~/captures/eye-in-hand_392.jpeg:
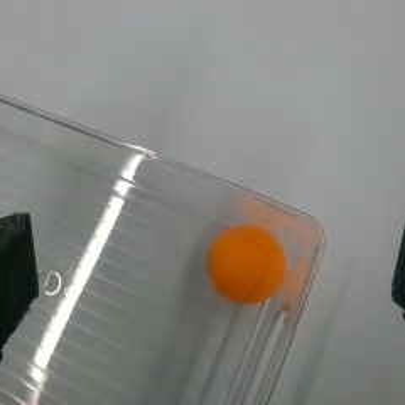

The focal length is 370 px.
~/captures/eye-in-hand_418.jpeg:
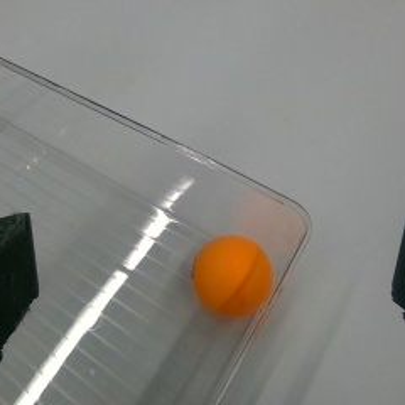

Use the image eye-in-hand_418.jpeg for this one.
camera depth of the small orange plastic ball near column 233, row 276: 17 cm
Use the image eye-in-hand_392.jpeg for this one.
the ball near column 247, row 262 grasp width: 4 cm
